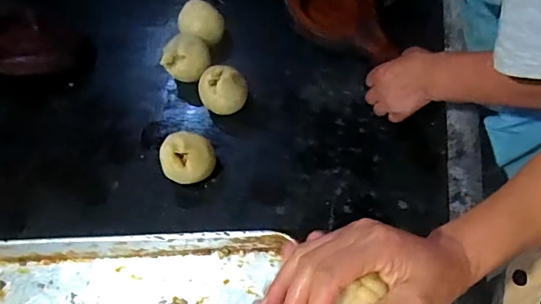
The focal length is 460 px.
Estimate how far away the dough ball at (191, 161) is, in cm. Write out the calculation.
Endpoints: (159, 159), (217, 159)
Physical span ≈ 8.4 cm
Span in the image = 217 − 159 = 58 px
Depth = focal length × physical span ÷ span in the image = 460 × 8.4 ÷ 58 = 66.6 cm
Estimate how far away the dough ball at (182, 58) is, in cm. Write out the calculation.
Endpoints: (201, 39), (171, 77)
Physical span ≈ 7.7 cm
Span in the image = √((201 − 171)² + (77 − 39)²) = 48 px
Depth = focal length × physical span ÷ span in the image = 460 × 7.7 ÷ 48 = 73.8 cm
